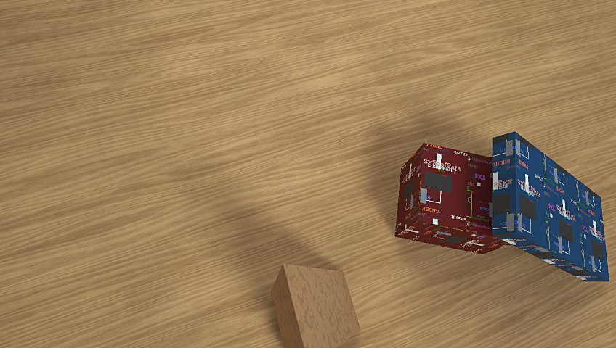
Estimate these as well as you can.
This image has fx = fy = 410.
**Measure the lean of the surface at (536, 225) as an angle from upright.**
60 degrees

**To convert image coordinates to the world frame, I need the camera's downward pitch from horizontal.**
68 degrees

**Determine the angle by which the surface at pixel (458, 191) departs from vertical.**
90 degrees

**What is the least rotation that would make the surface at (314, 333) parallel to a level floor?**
67 degrees

